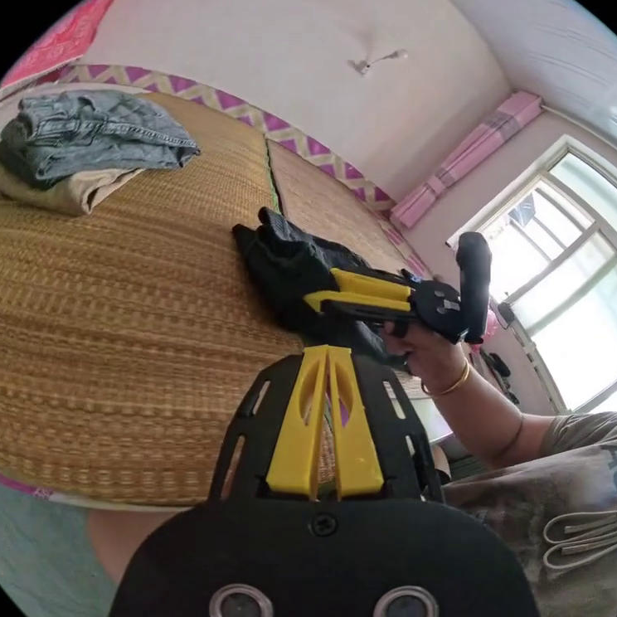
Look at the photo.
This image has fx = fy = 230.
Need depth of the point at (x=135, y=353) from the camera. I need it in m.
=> Approx. 0.26 meters.
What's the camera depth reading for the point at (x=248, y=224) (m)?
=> Approx. 0.64 meters.
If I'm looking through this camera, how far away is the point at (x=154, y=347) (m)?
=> Approx. 0.28 meters.
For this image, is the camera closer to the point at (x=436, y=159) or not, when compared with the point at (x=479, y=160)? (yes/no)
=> No.
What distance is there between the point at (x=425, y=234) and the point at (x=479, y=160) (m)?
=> Approx. 1.29 meters.
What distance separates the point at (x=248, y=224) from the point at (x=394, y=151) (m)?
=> Approx. 2.88 meters.
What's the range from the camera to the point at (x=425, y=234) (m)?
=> Approx. 2.72 meters.
